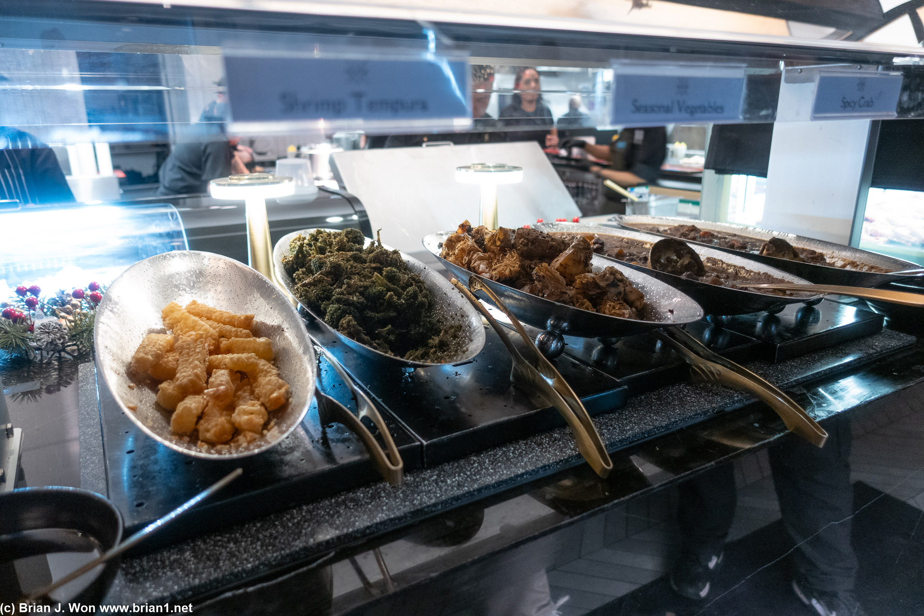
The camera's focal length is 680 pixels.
Along its longest axis, the oval metal serving dish at (x=787, y=264) measures 19.3 in.
The serving tong at (x=348, y=419) and the metal serving spoon at (x=137, y=537) are 8.2 in apart.
From the image, the width of the serving tong at (x=348, y=419) is estimated at 2.1 in.
The distance between the camera and the metal serving spoon at (x=137, y=537) comes out to 21.7 in.
